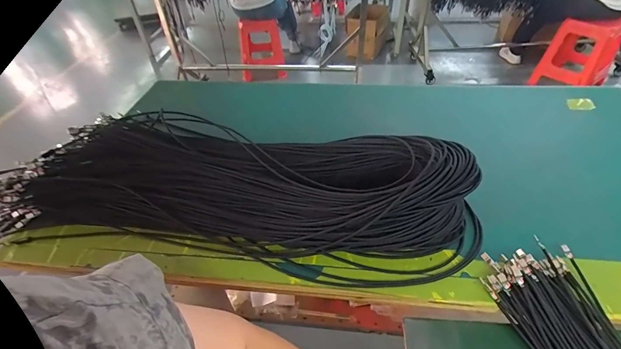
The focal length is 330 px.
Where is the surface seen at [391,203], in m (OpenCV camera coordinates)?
(0.109, 0.039, 0.435)

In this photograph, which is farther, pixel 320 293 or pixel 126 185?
pixel 126 185

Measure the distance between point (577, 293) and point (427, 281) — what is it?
0.19 meters

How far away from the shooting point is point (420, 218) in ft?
1.48

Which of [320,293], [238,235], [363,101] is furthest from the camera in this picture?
[363,101]

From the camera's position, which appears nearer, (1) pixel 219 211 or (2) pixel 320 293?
(2) pixel 320 293

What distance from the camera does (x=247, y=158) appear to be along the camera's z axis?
0.61 m

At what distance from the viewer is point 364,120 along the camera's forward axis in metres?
1.09

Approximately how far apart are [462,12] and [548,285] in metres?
2.46

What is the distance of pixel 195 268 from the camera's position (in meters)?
0.49

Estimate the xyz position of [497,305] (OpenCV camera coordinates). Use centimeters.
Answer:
(25.1, 17.7, 42.9)

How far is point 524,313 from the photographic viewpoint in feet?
1.33

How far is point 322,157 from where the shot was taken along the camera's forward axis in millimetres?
568

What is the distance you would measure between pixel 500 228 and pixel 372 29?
208.7cm

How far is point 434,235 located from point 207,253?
1.141 ft

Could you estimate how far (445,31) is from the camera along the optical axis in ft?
8.22

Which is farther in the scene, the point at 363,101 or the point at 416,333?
the point at 363,101

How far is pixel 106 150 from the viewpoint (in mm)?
631

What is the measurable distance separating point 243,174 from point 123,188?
0.20 meters

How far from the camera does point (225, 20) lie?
2598 mm

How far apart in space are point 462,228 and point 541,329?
160mm

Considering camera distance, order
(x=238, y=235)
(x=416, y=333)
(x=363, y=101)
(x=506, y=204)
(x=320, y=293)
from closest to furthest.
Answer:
(x=416, y=333)
(x=320, y=293)
(x=238, y=235)
(x=506, y=204)
(x=363, y=101)

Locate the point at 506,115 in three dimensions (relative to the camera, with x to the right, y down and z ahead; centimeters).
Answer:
(48.9, -14.7, 80.9)
